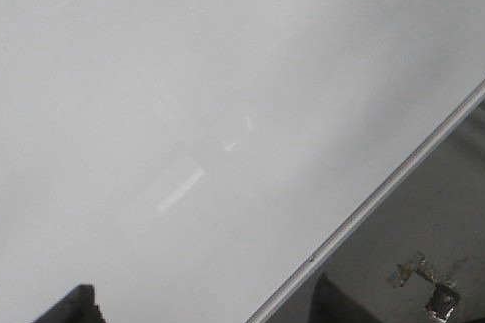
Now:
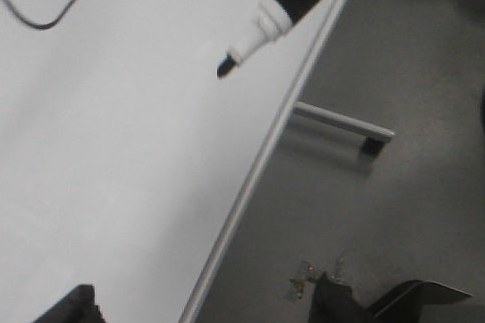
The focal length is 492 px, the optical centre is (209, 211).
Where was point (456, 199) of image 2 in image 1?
out of view
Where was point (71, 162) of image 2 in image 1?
[287, 64]
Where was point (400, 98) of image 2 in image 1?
out of view
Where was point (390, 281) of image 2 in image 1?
out of view
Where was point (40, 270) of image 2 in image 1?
[226, 156]
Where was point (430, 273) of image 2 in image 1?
out of view
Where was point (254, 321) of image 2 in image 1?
[347, 290]
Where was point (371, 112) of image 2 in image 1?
out of view
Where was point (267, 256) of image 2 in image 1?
[382, 234]
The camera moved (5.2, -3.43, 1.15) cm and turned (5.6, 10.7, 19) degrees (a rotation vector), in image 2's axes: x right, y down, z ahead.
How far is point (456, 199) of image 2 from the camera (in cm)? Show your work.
In image 1: out of view, so can't triangulate
Estimated depth ~ 107.8 cm
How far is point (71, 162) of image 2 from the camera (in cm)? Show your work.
In image 1: (287, 64)
Lens distortion: small
Corrected for the turn = (287, 64) rotated by (-5.6, -10.7, -19) degrees = (153, 113)
Disparity in x = 153 - 71 = 82 px
Pixels from centre = 153 - 209 = -56 px
Depth = (focal length * move right - pixels from centre * move ahead) / disparity = (492 * 5.2 - (-56) * 1.15) / 82 = (2558.4 - (-64.4)) / 82 = 2622.8 / 82 = 32.0 cm
